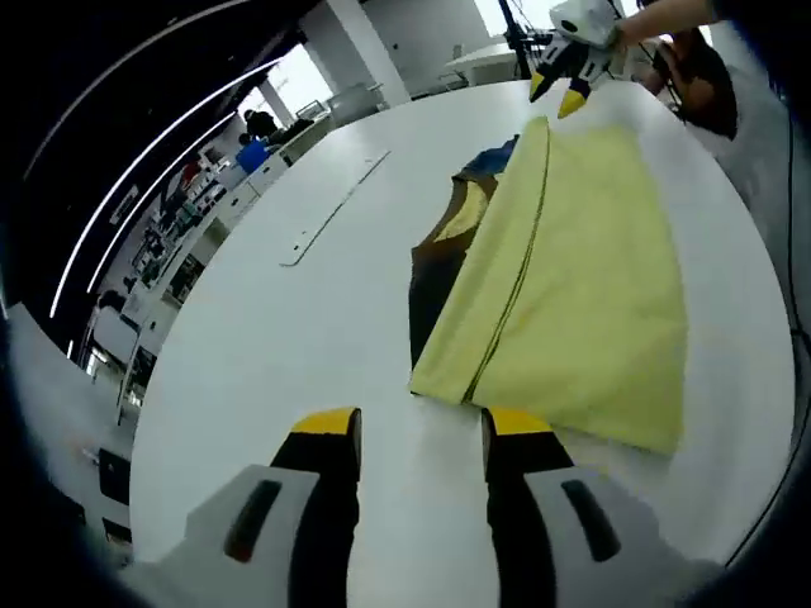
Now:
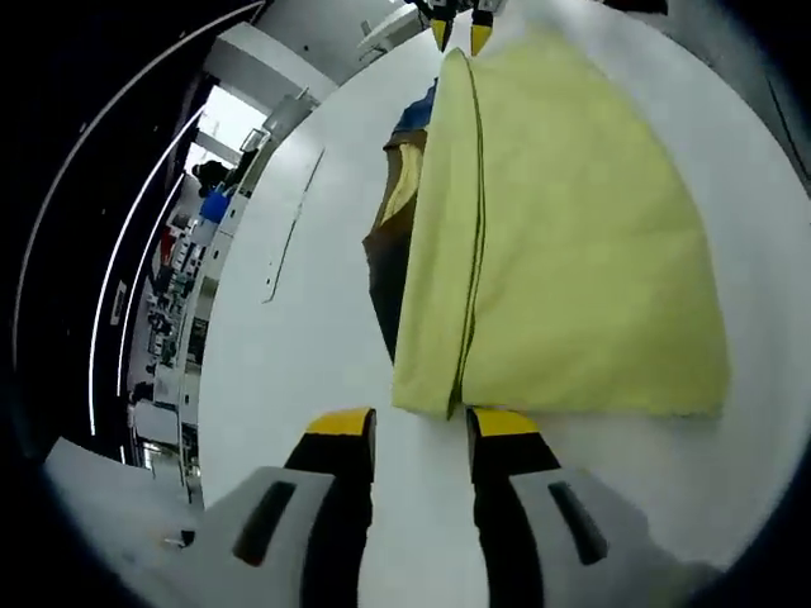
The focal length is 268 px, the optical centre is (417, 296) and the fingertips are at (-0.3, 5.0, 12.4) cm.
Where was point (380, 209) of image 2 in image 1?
[436, 228]
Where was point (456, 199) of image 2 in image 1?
[508, 246]
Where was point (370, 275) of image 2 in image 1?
[412, 280]
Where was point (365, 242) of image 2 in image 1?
[414, 250]
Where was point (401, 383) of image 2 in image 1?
[424, 374]
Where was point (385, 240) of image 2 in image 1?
[432, 255]
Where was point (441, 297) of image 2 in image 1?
[476, 316]
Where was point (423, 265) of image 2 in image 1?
[467, 289]
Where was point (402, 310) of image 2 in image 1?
[439, 317]
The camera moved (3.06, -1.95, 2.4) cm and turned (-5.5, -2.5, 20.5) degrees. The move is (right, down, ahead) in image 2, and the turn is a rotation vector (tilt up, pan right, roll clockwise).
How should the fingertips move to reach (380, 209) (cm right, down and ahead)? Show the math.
Same point in image 1: (436, 228)
Lens distortion: small
With the camera's turn undone = (436, 228) rotated by (5.5, 2.5, -20.5) degrees = (418, 196)
Shift in x = 418 - 380 = 38 px
Pixels from centre = 418 - 417 = 1 px
Depth = (focal length × move right - pixels from centre × move ahead) / shift = (268 × 3.06 - 1 × 2.4) / 38 = (820.08 - 2.4) / 38 = 817.68 / 38 = 21.5 cm
Right of the camera ≈ -3.1 cm
Down from the camera ≈ -7.3 cm
Offset = (right, down, depth) - fingertips = (-3.1, -7.3, 21.5) - (-0.3, 5.0, 12.4) = (-2.8, -12.3, 9.1) cm
Is that point where the fingertips would close? no
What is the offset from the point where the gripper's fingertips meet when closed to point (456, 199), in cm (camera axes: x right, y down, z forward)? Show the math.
Same point in image 1: (508, 246)
Lens distortion: small
With the camera's turn undone = (508, 246) rotated by (5.5, 2.5, -20.5) degrees = (495, 186)
Shift in x = 495 - 456 = 39 px
Pixels from centre = 495 - 417 = 78 px
Depth = (focal length × move right - pixels from centre × move ahead) / shift = (268 × 3.06 - 78 × 2.4) / 39 = (820.08 - 187.2) / 39 = 632.88 / 39 = 16.2 cm
Right of the camera ≈ 2.5 cm
Down from the camera ≈ -6.2 cm
Offset = (right, down, depth) - fingertips = (2.5, -6.2, 16.2) - (-0.3, 5.0, 12.4) = (2.8, -11.2, 3.8) cm
Is that point where the fingertips would close? no
